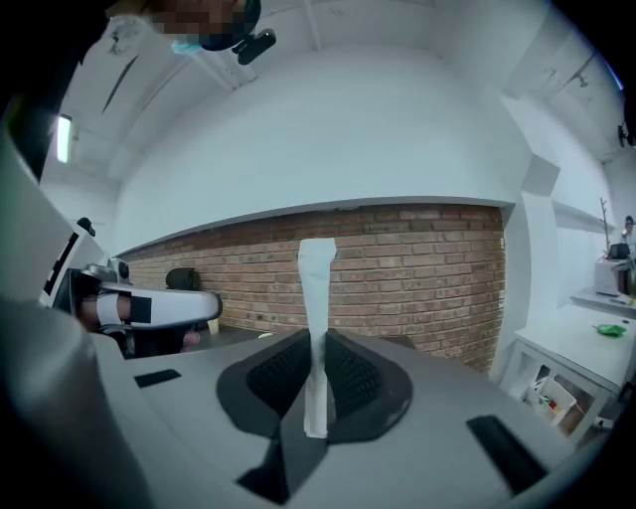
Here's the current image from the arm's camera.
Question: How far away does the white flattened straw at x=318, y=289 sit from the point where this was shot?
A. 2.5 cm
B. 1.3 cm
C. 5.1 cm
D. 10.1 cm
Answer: D

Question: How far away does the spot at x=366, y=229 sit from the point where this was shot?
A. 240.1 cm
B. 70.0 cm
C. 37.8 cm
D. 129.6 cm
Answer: B

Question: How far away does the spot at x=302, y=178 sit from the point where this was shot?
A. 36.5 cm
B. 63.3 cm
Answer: B

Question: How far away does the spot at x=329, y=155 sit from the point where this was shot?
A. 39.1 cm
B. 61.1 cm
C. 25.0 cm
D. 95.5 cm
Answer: B

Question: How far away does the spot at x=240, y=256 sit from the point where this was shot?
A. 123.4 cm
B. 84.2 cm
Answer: B

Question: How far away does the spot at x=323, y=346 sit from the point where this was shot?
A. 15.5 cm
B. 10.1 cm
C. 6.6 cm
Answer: B

